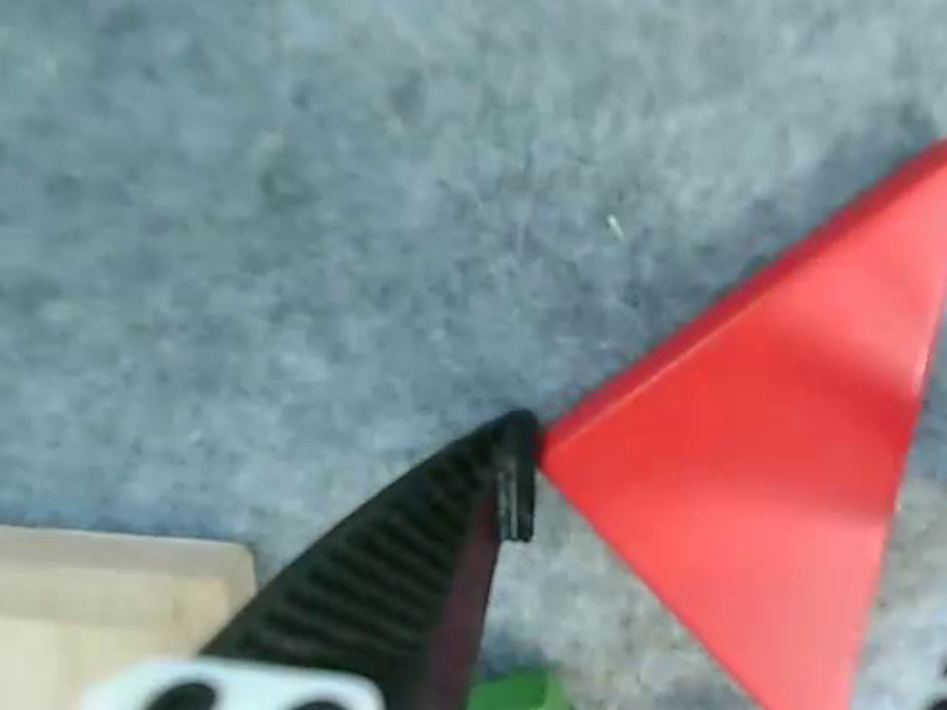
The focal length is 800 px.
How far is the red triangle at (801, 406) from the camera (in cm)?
10.7
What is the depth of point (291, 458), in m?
0.122
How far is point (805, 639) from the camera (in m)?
0.118
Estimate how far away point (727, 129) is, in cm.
10.5
